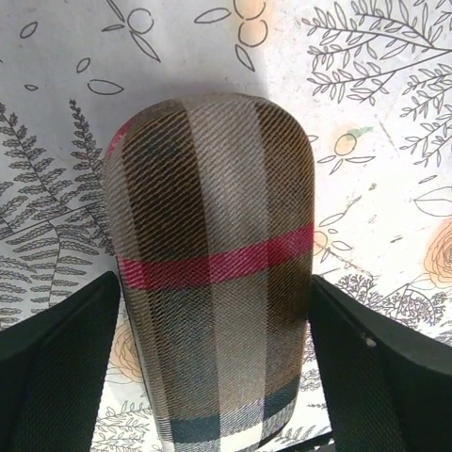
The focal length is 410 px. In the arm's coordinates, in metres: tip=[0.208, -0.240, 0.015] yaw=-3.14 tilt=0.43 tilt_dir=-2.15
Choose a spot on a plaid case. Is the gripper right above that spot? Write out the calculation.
Plaid case: at (210, 173)
Spot straight below the gripper: (213, 281)
Error right in the picture ≈ -0.005 m
Error up in the picture ≈ 0.051 m
Picture right, in the arm's axes = (cos(yaw), sin(yaw)) = (cos(-3.14), sin(-3.14)) = (-1.000, -0.002)
Picture up, in the arm's axes = (-sin(yaw), cos(yaw)) = (0.002, -1.000)
Move = error right × picture right + error up × picture up = -0.005 × (-1.000, -0.002) + 0.051 × (0.002, -1.000) = (0.005, -0.051) m
Target = tip + move = (0.208, -0.240) + (0.005, -0.051) = (0.213, -0.291) m
Distance to move = √(0.005² + (-0.051)²) = 0.051 m
Lined up (within 0.02 m)? 0.051 ≥ 0.02, so no
